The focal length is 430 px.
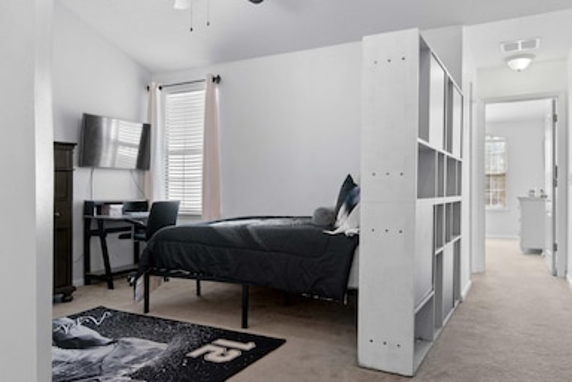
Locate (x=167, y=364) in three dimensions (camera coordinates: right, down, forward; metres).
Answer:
(-0.64, 0.95, 2.37)

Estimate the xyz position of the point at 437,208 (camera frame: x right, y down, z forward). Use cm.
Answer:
(100, 12, 283)

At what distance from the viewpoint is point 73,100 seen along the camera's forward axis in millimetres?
4707

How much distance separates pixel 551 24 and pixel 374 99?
282cm

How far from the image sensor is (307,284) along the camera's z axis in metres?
2.85

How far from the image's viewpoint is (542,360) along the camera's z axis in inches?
95.8

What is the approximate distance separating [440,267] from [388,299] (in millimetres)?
847

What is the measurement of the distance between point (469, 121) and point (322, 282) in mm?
2873

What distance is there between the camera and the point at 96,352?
256 cm

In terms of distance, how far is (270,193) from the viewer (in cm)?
507

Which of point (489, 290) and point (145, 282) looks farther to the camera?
point (489, 290)

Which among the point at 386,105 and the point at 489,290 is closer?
the point at 386,105

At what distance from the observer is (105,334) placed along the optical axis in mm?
2919

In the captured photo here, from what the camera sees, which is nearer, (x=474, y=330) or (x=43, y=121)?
(x=43, y=121)

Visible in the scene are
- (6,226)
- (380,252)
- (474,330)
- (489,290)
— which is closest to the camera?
(6,226)

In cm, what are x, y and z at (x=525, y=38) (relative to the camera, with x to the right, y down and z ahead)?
(242, -154, 435)

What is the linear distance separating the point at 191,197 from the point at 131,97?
4.73 ft

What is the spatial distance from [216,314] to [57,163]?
1982 millimetres

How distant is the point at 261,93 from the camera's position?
5.16 metres

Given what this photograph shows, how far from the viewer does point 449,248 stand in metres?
3.30

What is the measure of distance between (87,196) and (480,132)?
4.64 metres

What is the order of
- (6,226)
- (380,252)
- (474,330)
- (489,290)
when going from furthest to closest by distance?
1. (489,290)
2. (474,330)
3. (380,252)
4. (6,226)

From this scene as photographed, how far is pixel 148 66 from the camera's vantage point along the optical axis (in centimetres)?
570
